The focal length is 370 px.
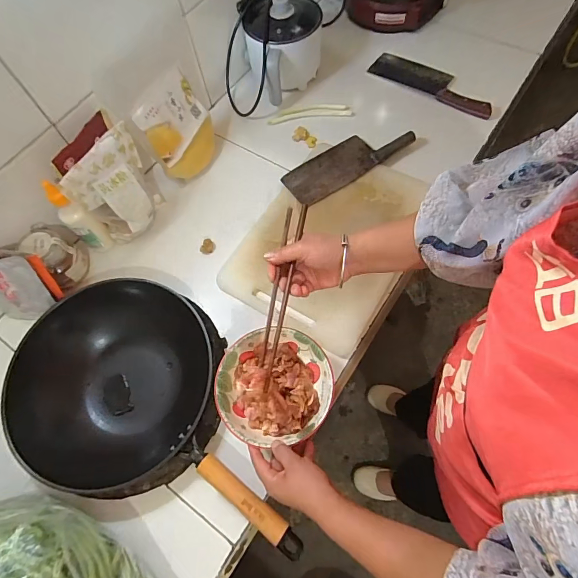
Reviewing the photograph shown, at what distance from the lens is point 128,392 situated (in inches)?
26.35

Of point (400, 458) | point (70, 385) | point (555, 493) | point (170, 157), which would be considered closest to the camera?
point (555, 493)

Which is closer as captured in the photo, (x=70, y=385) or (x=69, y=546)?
(x=69, y=546)

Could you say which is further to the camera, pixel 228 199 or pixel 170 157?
pixel 228 199

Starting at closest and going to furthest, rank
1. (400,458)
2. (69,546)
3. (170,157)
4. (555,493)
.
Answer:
1. (555,493)
2. (69,546)
3. (170,157)
4. (400,458)

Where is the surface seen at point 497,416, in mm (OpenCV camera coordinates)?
(163, 100, 290)

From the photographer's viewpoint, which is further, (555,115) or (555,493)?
(555,115)

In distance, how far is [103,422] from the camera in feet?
2.05

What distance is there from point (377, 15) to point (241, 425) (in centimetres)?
97.5

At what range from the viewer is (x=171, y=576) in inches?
20.51

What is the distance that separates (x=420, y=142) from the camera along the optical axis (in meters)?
0.78

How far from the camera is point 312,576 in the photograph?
1094mm

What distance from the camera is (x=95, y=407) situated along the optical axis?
636 millimetres

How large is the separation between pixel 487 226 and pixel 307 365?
13.42 inches

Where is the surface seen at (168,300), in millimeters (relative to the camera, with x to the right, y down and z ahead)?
(-203, 19, 622)

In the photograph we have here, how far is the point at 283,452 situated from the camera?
1.628 ft

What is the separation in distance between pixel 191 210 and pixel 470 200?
1.785ft

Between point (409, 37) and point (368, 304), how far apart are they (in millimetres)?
714

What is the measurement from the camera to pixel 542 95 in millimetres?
1744

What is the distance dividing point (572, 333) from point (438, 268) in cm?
19.5

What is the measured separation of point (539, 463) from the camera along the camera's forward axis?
241 mm

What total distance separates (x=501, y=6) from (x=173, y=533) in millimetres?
1392

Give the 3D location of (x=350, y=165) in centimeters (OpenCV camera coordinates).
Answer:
(12.4, -25.0, 74.8)
